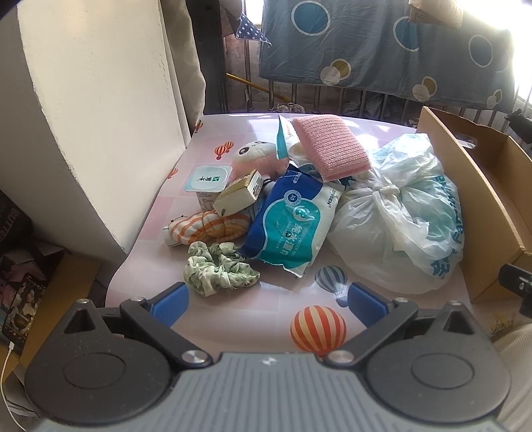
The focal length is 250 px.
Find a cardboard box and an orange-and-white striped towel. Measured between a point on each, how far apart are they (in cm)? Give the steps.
Cardboard box: pixel (72, 279), depth ≈ 37.2 cm
Orange-and-white striped towel: pixel (203, 225), depth ≈ 33.0 cm
Gap across the image ≈ 31.9 cm
Depth gap = 37.2 - 33.0 = 4.2 cm
Straight-line distance = √(gap across the image² + depth gap²) = √(31.9² + 4.2²) = 32.2 cm
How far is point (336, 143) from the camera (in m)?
0.321
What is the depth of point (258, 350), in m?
0.244
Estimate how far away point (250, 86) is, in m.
1.413
